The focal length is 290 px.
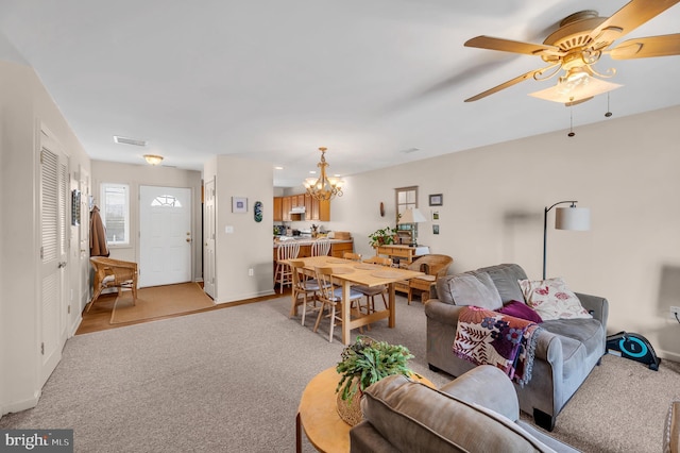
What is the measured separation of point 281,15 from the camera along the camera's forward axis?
5.04 ft

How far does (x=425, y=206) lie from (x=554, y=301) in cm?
267

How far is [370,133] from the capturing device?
3.57 metres

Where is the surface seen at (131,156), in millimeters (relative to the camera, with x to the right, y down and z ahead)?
(-3474, -1158, 4805)

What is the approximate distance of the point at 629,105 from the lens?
278 cm

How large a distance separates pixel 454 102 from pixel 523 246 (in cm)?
233

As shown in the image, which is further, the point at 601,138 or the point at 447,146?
the point at 447,146

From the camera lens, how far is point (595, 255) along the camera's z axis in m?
3.27

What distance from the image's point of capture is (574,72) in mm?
1629

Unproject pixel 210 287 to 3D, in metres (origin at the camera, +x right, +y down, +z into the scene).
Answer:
(-2.24, 1.06, 5.02)

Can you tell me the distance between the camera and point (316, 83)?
228cm

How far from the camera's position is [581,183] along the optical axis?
3379 mm

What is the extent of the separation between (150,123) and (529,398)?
14.0 feet

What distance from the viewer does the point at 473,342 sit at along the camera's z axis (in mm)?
2150

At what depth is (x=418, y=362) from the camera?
276cm

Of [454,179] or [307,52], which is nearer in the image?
[307,52]

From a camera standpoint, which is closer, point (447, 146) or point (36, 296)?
point (36, 296)

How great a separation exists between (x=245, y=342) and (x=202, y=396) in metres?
0.96

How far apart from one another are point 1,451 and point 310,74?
303 centimetres

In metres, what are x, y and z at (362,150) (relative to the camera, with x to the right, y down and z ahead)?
(0.35, -1.16, 4.41)

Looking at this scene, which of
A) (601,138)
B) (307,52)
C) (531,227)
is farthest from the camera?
(531,227)

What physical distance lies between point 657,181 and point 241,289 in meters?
5.49

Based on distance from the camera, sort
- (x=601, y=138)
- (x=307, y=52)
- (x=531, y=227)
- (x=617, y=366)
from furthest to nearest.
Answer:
(x=531, y=227), (x=601, y=138), (x=617, y=366), (x=307, y=52)
